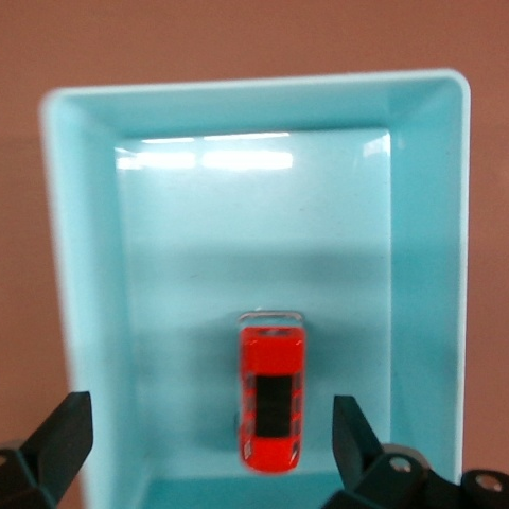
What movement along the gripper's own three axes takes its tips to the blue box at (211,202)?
1.3 cm left, 8.3 cm up and 18.1 cm forward from the fingertips.
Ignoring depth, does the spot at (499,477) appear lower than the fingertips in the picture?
Yes.
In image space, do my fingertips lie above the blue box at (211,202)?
No.
